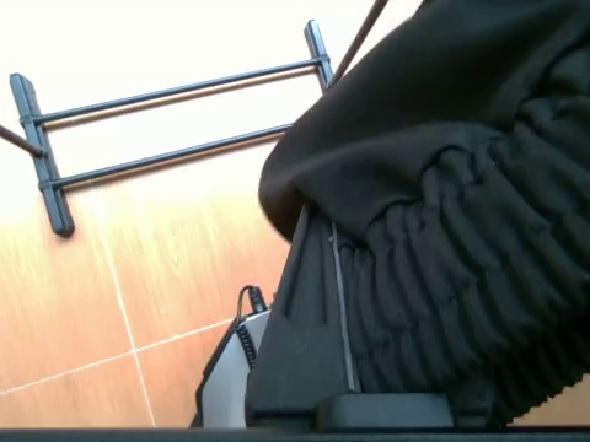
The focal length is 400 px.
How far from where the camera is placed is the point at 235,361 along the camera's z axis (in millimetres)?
756

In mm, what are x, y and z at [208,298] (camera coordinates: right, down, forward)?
(-214, 195, 1011)

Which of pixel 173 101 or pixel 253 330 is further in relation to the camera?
pixel 173 101

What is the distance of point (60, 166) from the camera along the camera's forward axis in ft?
3.253

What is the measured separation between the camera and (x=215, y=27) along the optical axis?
1097mm

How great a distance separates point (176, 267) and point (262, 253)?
0.215 metres

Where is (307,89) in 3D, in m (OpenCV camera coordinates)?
(0.038, -0.369, 1.118)

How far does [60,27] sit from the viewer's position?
1031mm

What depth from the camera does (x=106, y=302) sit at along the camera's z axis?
974 mm

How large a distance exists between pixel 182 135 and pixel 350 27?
1.920ft

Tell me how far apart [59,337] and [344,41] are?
107.3cm

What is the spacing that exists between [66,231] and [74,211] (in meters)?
0.054

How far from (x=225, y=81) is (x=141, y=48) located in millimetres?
228

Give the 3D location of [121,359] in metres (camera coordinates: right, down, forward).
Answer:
(-0.409, 0.327, 0.964)

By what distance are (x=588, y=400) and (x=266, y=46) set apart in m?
1.414

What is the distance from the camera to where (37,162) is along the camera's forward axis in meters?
0.962

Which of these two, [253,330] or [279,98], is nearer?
[253,330]

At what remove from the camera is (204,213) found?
1.034 meters

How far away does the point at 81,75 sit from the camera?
1.025 metres

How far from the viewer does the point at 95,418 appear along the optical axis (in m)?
0.940
